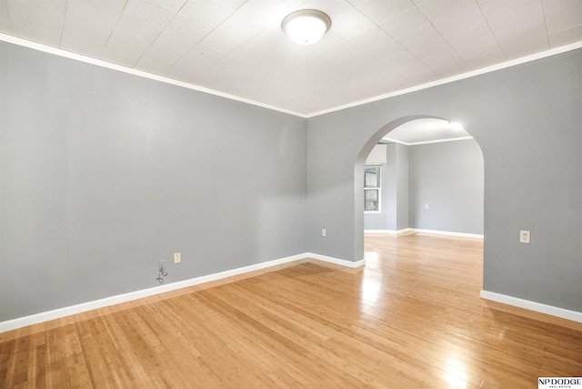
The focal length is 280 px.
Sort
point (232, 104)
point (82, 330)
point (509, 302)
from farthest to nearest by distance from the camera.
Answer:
point (232, 104), point (509, 302), point (82, 330)

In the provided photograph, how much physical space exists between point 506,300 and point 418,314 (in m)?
1.06

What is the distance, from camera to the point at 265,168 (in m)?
4.35

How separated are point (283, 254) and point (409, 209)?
199 inches

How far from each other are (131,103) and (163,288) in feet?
7.02

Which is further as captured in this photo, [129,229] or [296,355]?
[129,229]

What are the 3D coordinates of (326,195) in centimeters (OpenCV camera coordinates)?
(61, 2, 469)

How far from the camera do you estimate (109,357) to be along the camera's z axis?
204cm

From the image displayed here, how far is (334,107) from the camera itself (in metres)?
4.48

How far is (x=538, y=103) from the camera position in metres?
2.76

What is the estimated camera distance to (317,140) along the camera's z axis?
4805mm

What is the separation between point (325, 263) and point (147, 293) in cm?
262

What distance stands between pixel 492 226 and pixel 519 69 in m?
1.66

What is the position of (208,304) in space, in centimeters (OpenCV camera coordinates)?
(-88, 118, 296)

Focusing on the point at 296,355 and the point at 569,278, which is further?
the point at 569,278

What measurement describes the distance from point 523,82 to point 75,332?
16.0 feet

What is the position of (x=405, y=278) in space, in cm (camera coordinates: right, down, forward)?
(157, 115, 382)

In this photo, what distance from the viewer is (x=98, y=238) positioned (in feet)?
9.37

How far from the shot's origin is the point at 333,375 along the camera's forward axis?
1.82m

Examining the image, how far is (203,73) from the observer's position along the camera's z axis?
318 cm

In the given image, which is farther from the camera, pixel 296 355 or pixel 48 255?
pixel 48 255

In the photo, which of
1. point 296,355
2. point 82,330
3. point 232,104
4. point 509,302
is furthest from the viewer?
point 232,104

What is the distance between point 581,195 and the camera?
101 inches
